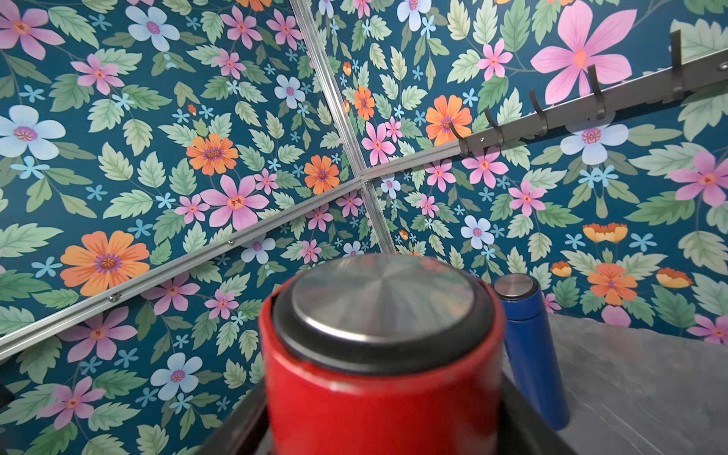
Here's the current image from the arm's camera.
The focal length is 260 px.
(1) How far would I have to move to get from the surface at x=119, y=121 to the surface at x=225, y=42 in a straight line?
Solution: 28.7 cm
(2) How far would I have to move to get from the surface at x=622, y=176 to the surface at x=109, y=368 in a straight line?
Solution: 96.7 cm
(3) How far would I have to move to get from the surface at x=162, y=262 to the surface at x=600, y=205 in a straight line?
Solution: 85.6 cm
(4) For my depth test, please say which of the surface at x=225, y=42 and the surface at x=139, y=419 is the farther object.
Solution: the surface at x=225, y=42
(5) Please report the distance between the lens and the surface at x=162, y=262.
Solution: 53.2 cm
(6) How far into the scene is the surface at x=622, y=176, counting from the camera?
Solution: 42.0 cm
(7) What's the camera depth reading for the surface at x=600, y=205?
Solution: 45.5 cm
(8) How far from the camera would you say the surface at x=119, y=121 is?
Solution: 49.5 cm
